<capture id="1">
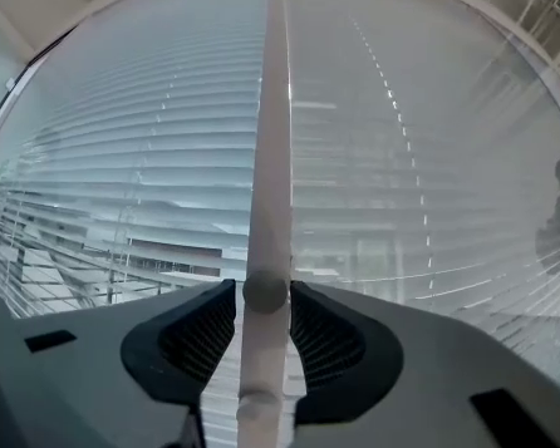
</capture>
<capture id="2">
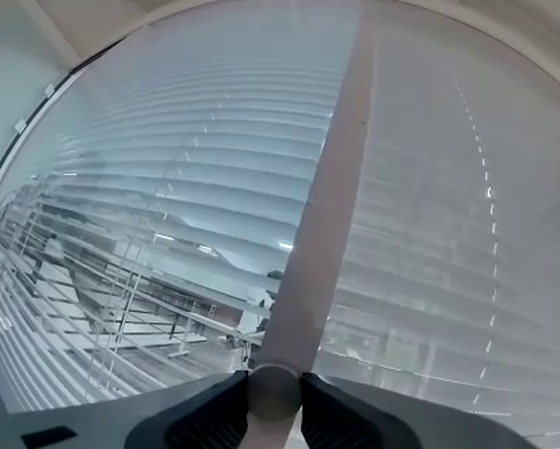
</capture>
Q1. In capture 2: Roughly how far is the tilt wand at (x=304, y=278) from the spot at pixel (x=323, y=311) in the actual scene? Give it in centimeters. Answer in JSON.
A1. {"estimate_cm": 2.2}

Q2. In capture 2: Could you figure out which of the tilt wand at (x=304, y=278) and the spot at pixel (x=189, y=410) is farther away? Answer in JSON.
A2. {"estimate": "tilt wand at (x=304, y=278)"}

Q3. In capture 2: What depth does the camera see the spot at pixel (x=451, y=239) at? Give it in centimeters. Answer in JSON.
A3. {"estimate_cm": 15.0}

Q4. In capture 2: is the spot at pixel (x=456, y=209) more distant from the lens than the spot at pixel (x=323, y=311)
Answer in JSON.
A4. {"estimate": true}

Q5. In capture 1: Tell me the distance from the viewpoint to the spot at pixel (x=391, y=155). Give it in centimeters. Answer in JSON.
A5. {"estimate_cm": 19.1}

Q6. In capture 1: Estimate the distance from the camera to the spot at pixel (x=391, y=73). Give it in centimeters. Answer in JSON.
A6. {"estimate_cm": 21.6}

